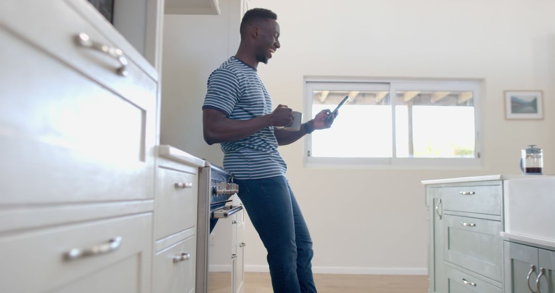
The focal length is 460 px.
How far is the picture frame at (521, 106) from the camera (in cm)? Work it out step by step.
Endpoints: (504, 105), (542, 105)
Physical size ≈ 34.7 cm
Size in pixels = 542 - 504 = 38 px
Distance = focal length × physical size / size in pixels = 460 × 34.7 / 38 = 420.1 cm
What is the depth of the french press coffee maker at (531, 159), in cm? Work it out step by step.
Endpoints: (532, 144), (532, 174)
Physical size ≈ 17.1 cm
Size in pixels = 174 - 144 = 30 px
Distance = focal length × physical size / size in pixels = 460 × 17.1 / 30 = 262.2 cm
